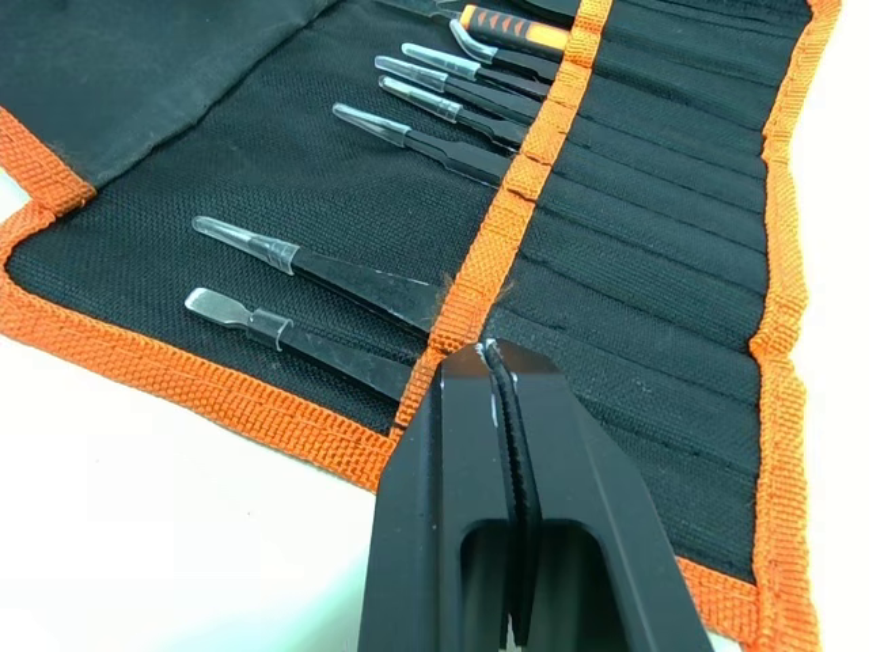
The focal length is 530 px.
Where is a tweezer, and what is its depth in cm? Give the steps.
Pixel: (466, 159)
Opposite edges: (335, 113), (504, 173)
Apparent span = √((504 − 335)² + (173 − 113)²) = 179 px
True span ≈ 4.8 cm
Distance from the camera = focal length × true span / apparent span = 530 × 4.8 / 179 = 14.2 cm
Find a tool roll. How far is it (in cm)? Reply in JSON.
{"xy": [632, 254], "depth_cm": 12.2}
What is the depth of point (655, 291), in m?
0.121
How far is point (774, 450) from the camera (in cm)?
10.4
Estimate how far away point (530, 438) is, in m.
0.066
